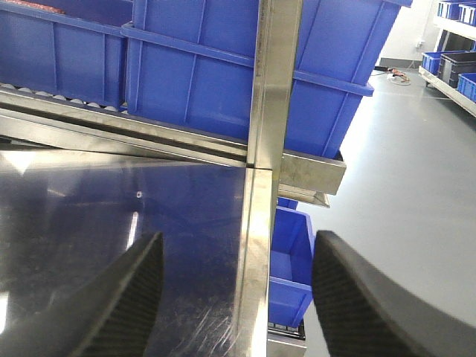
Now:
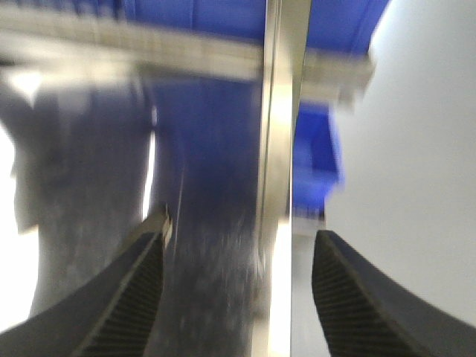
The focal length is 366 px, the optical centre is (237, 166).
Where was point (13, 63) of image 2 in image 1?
[12, 143]
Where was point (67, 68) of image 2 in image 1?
[64, 150]
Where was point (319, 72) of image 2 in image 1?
[296, 171]
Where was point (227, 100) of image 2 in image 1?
[212, 187]
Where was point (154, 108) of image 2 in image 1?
[143, 188]
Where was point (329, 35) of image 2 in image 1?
[304, 140]
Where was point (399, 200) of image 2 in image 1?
hidden
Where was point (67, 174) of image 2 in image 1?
[50, 242]
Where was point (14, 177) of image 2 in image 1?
out of view
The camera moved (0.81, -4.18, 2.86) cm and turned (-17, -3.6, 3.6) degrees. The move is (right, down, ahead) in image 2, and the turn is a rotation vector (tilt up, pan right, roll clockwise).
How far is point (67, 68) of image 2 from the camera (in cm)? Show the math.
Match in image 1: (64, 150)
Lens distortion: small
With the camera's turn undone = (64, 150) rotated by (17, 3.6, -3.6) degrees = (79, 49)
Parallax in y = 49 − 68 = -19 px
Pixels from centre = 49 − 166 = -117 px
Depth = (focal length × move down − pixels from centre × move ahead) / parallax = (366 × (-4.18) − (-117) × 2.86) / (-19) = (-1529.88 − (-334.62)) / (-19) = -1195.26 / (-19) = 62.9 cm
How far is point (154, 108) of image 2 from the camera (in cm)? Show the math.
Match in image 1: (143, 188)
Lens distortion: small
With the camera's turn undone = (143, 188) rotated by (17, 3.6, -3.6) degrees = (163, 84)
Parallax in y = 84 − 108 = -24 px
Pixels from centre = 84 − 166 = -82 px
Depth = (focal length × move down − pixels from centre × move ahead) / parallax = (366 × (-4.18) − (-82) × 2.86) / (-24) = (-1529.88 − (-234.52)) / (-24) = -1295.36 / (-24) = 54.0 cm
